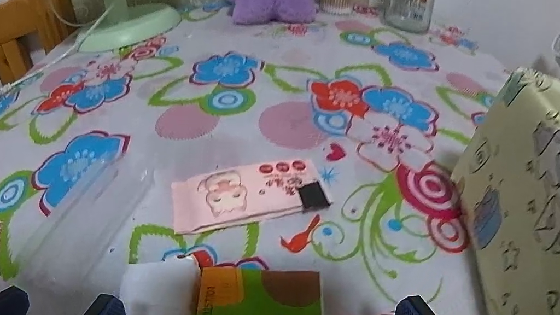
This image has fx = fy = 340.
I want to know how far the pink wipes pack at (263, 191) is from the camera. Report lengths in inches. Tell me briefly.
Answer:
The pink wipes pack at (263, 191) sits 7.7 inches from the camera.
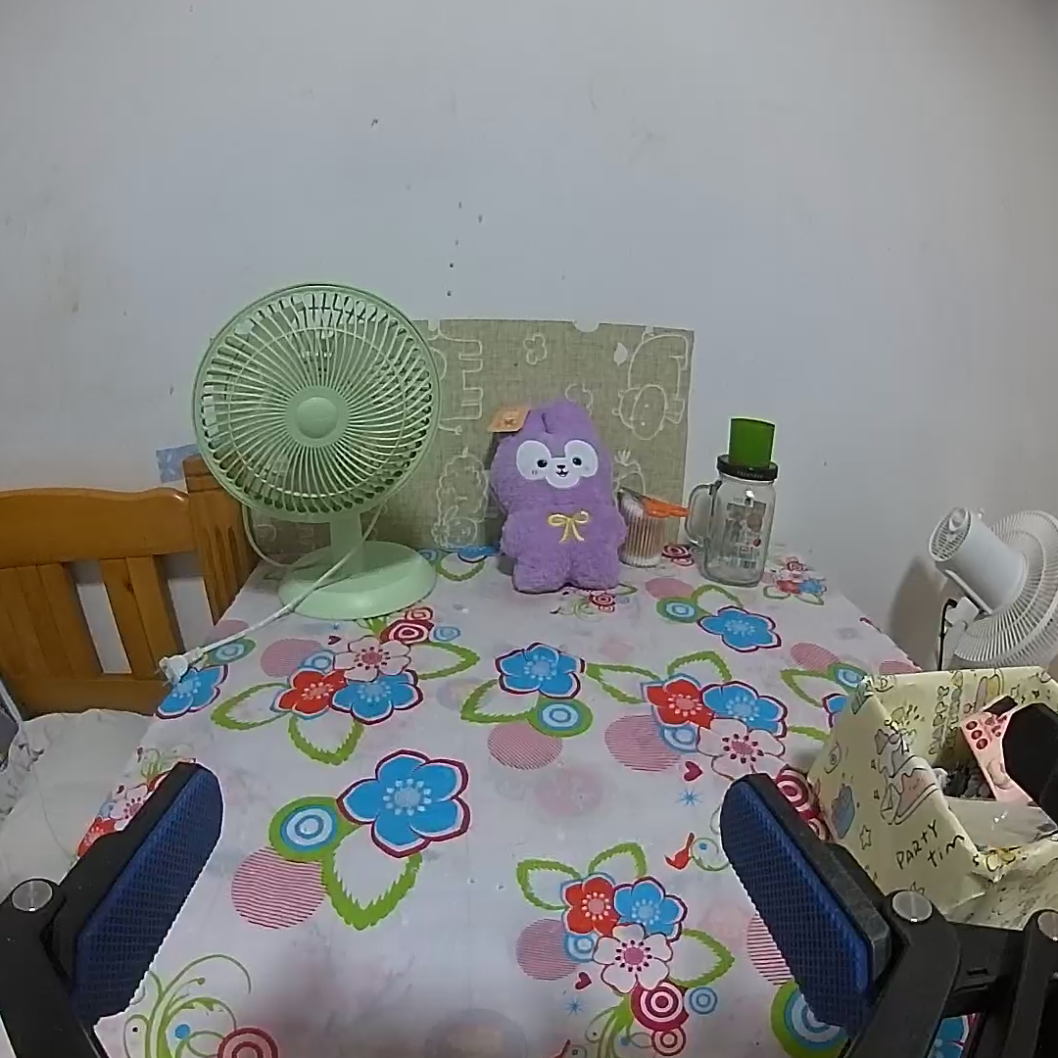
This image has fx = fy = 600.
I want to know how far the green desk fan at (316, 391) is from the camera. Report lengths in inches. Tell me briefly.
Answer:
The green desk fan at (316, 391) sits 18.1 inches from the camera.
